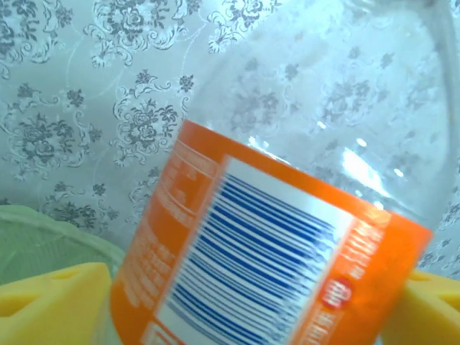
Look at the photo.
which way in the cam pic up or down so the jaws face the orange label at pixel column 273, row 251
up
